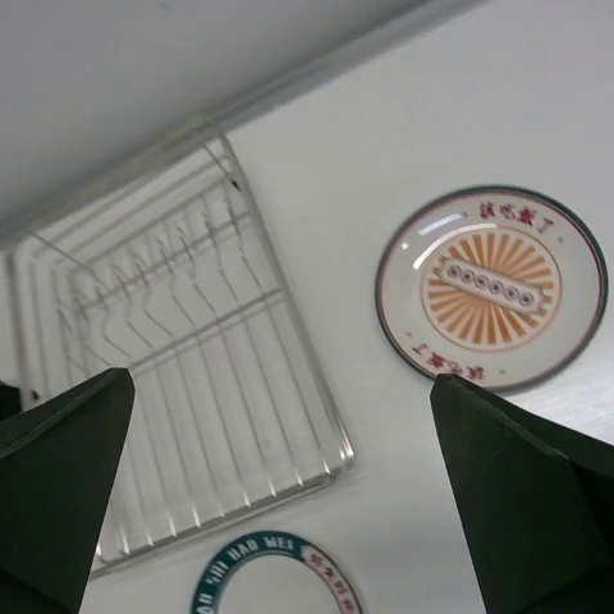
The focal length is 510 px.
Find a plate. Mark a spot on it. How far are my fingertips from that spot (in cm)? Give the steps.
Where the fingertips would meet: at (277, 386), depth ≈ 14.9 cm
Plate: at (491, 288), depth ≈ 47.8 cm
Ahead = object depth - fingertip depth = 47.8 - 14.9 = 32.9 cm
Right of the fingertips ≈ 19.8 cm
Down from the fingertips ≈ -4.5 cm
Straight-line distance = √(ahead² + right² + down²) = √(32.9² + 19.8² + (-4.5)²) = 38.7 cm
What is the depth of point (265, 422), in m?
0.530
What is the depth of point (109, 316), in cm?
65.7
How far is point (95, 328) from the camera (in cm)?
66.2
